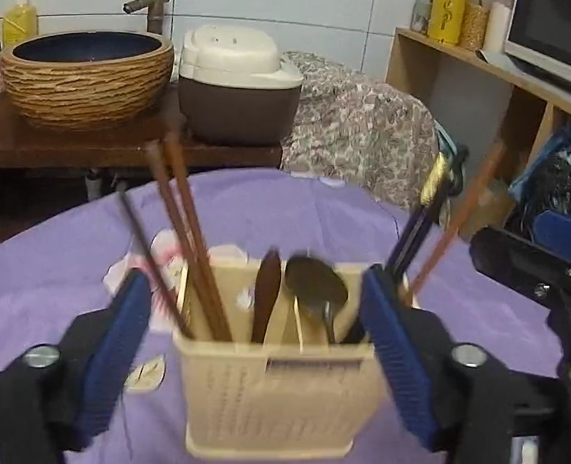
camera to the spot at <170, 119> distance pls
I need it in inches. The spot at <170, 119> sits about 32.0 in away.
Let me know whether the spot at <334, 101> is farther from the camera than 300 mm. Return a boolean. True
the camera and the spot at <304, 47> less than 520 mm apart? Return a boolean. False
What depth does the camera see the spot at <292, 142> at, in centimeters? About 82.8 cm from the camera.
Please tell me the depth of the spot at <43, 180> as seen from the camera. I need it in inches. 40.3 in, roughly.
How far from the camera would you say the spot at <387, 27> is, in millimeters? Approximately 1179 mm.
